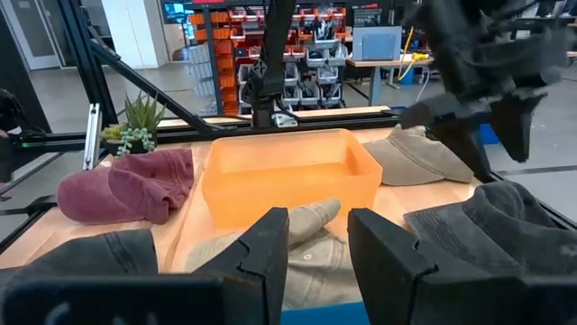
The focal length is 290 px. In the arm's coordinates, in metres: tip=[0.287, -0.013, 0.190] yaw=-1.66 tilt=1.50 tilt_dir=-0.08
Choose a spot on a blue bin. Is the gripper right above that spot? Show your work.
Blue bin: at (345, 311)
Spot straight below the gripper: below the picture
Error right in the picture ≈ 0.026 m
Error up in the picture ≈ 0.070 m
Picture right, in the arm's axes = (cos(yaw), sin(yaw)) = (cos(-1.66), sin(-1.66)) = (-0.089, -0.996)
Picture up, in the arm's axes = (-sin(yaw), cos(yaw)) = (0.996, -0.089)
Move = error right · picture right + error up · picture up = 0.026 · (-0.089, -0.996) + 0.070 · (0.996, -0.089) = (0.067, -0.032) m
New position = tip + move = (0.287, -0.013) + (0.067, -0.032) = (0.354, -0.045) m
Length of the move = √(0.067² + (-0.032)²) = 0.074 m
Lined up (within 0.02 m)? 0.074 ≥ 0.02, so no
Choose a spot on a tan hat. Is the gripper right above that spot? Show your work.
Tan hat: at (321, 280)
Spot straight below the gripper: below the picture
Error right in the picture ≈ 0.011 m
Error up in the picture ≈ 0.117 m
Picture right, in the arm's axes = (cos(yaw), sin(yaw)) = (cos(-1.66), sin(-1.66)) = (-0.089, -0.996)
Picture up, in the arm's axes = (-sin(yaw), cos(yaw)) = (0.996, -0.089)
Move = error right · picture right + error up · picture up = 0.011 · (-0.089, -0.996) + 0.117 · (0.996, -0.089) = (0.116, -0.021) m
New position = tip + move = (0.287, -0.013) + (0.116, -0.021) = (0.403, -0.034) m
Length of the move = √(0.116² + (-0.021)²) = 0.118 m
Lined up (within 0.02 m)? 0.118 ≥ 0.02, so no
